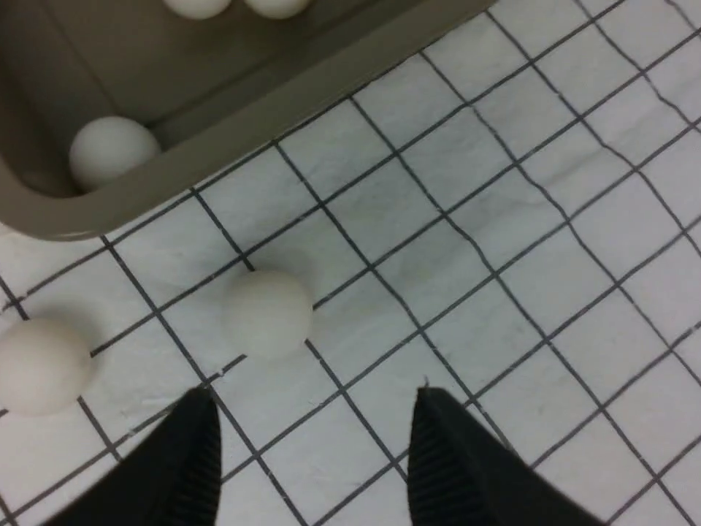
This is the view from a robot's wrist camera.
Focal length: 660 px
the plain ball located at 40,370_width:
41 mm.
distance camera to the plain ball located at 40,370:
260 mm.
